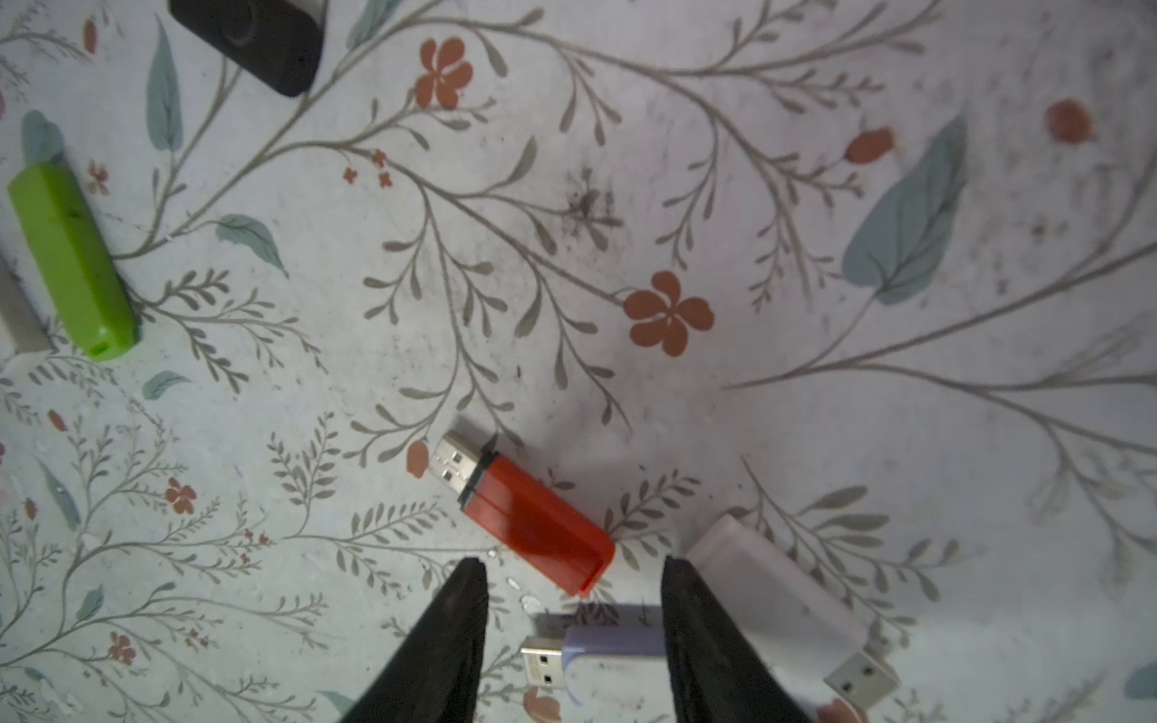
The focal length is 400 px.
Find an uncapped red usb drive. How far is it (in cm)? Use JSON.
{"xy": [531, 520], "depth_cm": 10.3}
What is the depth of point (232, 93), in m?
0.112
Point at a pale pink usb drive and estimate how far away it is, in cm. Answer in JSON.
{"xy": [782, 594], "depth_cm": 9.0}
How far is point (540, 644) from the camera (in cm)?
11.7
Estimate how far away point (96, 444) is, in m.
0.152
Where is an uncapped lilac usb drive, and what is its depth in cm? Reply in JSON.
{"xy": [604, 641], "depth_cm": 10.6}
